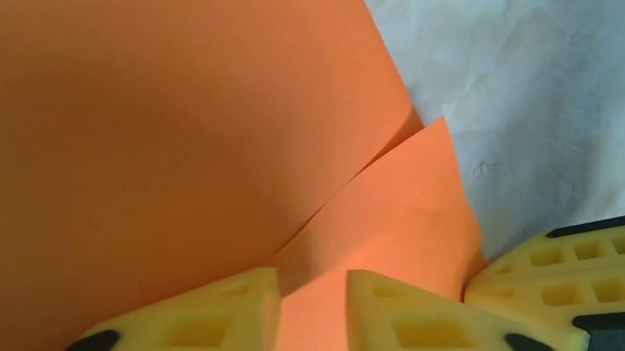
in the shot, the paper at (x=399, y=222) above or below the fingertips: above
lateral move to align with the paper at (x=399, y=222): 24 millimeters right
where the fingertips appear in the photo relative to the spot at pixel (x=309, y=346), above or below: above
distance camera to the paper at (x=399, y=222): 115 millimeters
